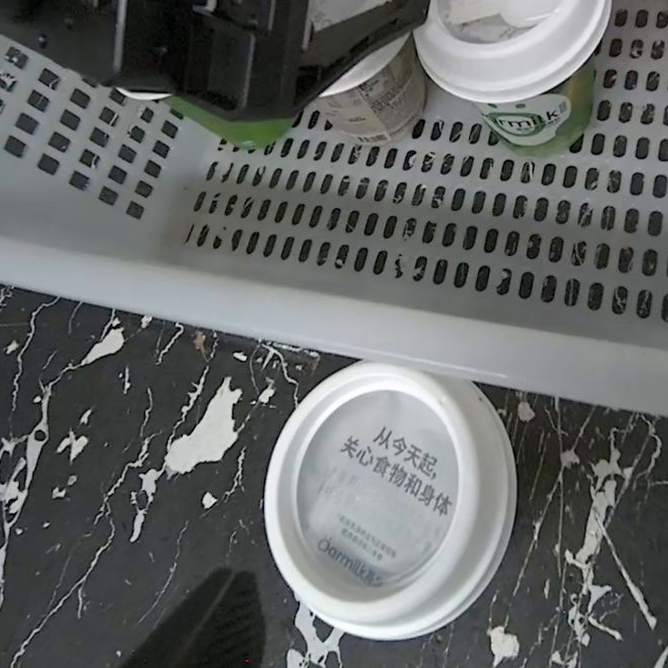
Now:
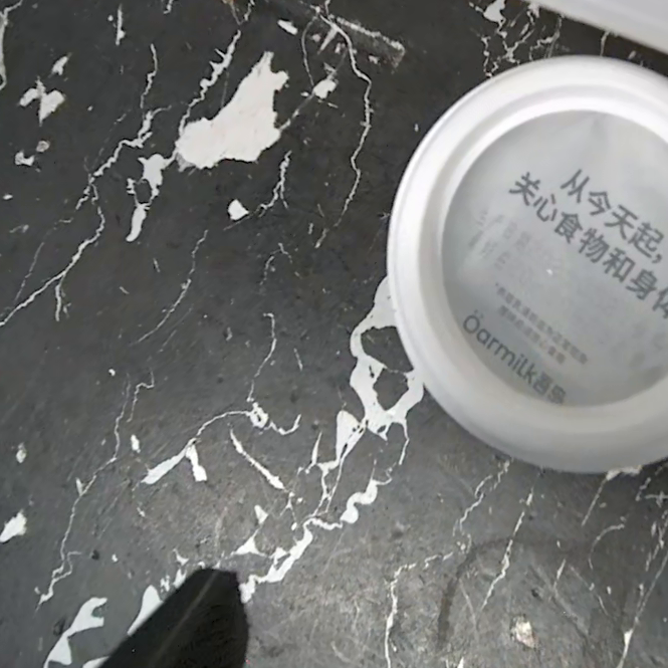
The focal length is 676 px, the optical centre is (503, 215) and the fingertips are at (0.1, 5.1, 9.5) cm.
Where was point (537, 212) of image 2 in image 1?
[359, 461]
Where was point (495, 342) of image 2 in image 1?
[339, 554]
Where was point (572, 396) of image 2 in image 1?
[386, 580]
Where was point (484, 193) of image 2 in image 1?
[326, 455]
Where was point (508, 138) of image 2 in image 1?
[334, 417]
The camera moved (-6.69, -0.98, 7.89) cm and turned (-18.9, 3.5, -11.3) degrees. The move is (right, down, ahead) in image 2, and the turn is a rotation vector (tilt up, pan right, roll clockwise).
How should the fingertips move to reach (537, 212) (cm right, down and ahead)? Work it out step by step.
In image 1: (359, 461)
Lens distortion: small
With the camera's turn undone = (359, 461) rotated by (18.9, -3.5, 11.3) degrees = (302, 196)
Disparity in x = 302 - 537 = -235 px
Pixels from centre = 302 - 503 = -201 px
Depth = (focal length × move right - pixels from centre × move ahead) / disparity = (676 × (-6.69) - (-201) × 7.89) / (-235) = (-4522.44 - (-1585.89)) / (-235) = -2936.55 / (-235) = 12.5 cm
Right of the camera = (x - centre x) × depth / focal length = (537 - 503) × 12.5 / 676 = 0.6 cm
Down from the camera = (y - centre y) × depth / focal length = (212 - 215) × 12.5 / 676 = -0.1 cm
Offset = (right, down, depth) - fingertips = (0.6, -0.1, 12.5) - (0.1, 5.1, 9.5) = (0.5, -5.2, 3.0) cm
Between the fingers? no
